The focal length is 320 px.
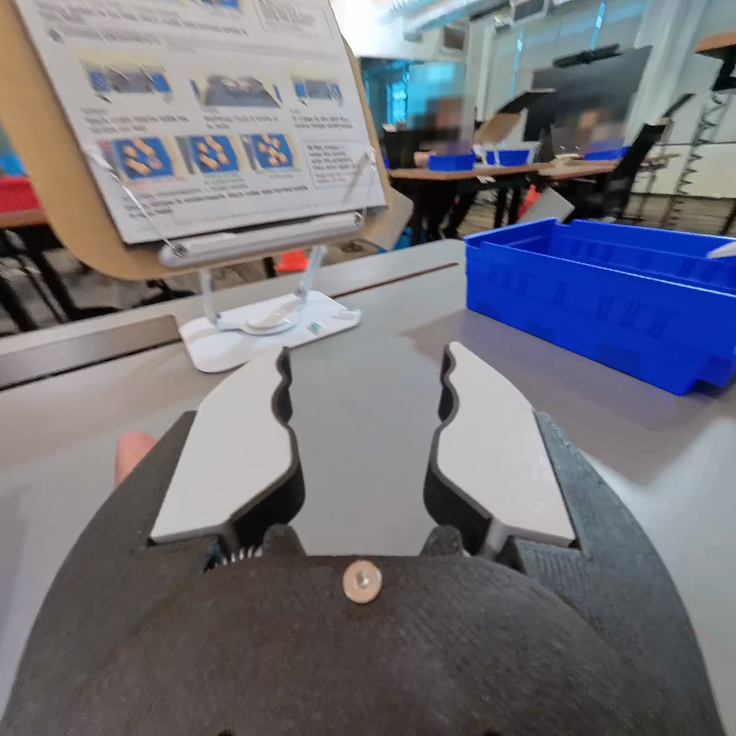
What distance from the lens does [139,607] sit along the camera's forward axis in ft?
0.166

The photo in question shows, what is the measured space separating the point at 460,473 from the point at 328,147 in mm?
392

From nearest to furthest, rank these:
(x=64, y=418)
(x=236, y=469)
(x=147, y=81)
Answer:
(x=236, y=469), (x=147, y=81), (x=64, y=418)

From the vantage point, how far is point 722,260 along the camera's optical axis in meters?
0.375

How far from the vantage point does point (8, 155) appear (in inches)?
148.95

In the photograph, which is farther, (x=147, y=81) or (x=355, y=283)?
(x=355, y=283)

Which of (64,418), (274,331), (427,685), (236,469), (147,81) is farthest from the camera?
(274,331)

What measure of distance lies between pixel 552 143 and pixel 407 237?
194.2cm

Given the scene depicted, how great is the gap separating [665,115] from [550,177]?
1.469 meters

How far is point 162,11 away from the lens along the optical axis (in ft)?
0.893

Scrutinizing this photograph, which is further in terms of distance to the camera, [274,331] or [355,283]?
[355,283]

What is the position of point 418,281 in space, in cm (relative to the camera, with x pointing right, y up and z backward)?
(9.3, 16.2, -59.1)

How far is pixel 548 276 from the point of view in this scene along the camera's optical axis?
354mm

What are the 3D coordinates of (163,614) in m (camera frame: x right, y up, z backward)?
(-0.030, -0.036, -0.047)

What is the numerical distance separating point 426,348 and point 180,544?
0.356 meters

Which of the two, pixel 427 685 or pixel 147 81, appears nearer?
pixel 427 685

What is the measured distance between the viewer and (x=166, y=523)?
0.062 meters

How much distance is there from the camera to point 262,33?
0.314m

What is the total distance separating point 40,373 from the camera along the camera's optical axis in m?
0.385

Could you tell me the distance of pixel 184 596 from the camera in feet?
0.159

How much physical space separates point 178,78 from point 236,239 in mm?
144

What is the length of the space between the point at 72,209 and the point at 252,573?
1.097 ft

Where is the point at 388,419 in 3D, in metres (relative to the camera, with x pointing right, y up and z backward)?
(0.019, -0.047, -0.294)
